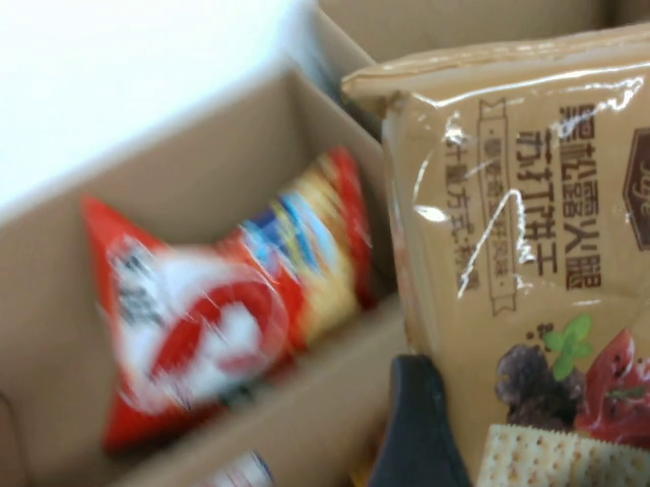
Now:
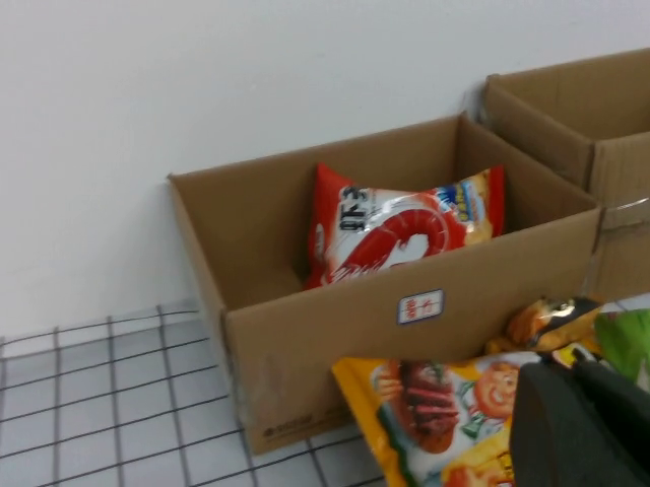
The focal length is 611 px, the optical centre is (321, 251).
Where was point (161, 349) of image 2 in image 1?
out of view
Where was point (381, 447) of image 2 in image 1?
out of view
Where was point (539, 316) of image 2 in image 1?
hidden
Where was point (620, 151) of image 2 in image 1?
hidden
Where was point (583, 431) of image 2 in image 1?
on the gripper
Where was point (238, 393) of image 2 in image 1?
out of view
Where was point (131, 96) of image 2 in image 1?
out of view
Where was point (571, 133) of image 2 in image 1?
hidden
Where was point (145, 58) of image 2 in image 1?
out of view
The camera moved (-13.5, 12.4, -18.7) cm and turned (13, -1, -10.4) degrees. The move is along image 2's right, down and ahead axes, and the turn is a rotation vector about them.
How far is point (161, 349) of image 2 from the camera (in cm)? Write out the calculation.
Same point in image 1: out of view, so can't triangulate
Depth by eye ≈ 56.8 cm
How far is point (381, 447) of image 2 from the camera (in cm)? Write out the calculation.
Same point in image 1: out of view, so can't triangulate
Depth by eye ≈ 38.4 cm
